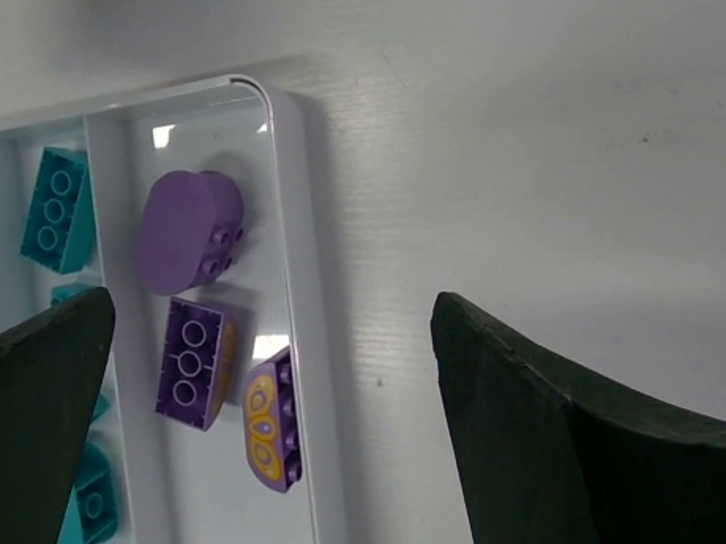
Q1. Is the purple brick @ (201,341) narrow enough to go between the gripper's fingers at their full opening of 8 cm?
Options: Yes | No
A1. Yes

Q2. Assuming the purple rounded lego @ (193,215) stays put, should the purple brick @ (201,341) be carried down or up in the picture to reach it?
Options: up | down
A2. up

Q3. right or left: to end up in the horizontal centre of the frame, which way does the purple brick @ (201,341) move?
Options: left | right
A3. right

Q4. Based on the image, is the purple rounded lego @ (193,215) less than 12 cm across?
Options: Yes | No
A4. Yes

